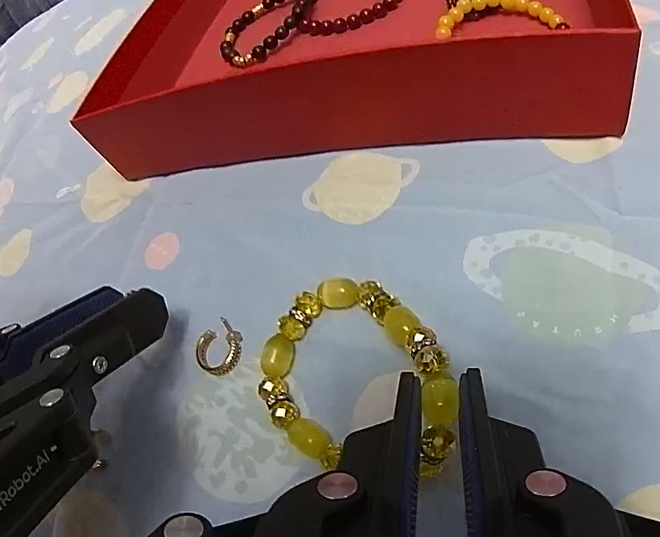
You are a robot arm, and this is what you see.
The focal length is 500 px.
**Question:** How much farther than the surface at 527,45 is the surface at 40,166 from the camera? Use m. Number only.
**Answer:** 0.173

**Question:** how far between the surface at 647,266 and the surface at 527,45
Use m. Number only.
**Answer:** 0.081

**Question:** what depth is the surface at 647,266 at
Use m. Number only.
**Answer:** 0.134

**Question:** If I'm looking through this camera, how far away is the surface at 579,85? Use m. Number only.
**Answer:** 0.143

